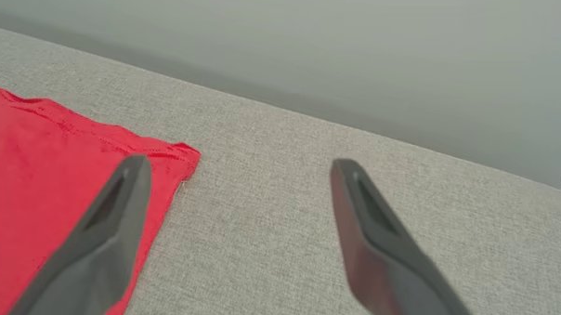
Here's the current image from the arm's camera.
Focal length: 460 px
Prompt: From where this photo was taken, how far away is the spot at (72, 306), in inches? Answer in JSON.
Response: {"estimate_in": 2.7}

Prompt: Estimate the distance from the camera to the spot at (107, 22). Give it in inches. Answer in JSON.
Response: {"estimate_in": 24.3}

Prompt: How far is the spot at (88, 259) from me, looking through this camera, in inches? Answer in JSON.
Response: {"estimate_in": 3.0}

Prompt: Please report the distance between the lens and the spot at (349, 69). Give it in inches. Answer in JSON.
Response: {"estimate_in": 22.4}

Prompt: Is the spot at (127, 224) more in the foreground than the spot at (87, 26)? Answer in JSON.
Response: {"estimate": true}

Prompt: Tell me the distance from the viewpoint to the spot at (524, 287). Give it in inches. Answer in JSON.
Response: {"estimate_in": 13.6}

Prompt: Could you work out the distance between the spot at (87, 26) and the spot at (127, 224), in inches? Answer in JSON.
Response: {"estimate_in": 25.3}

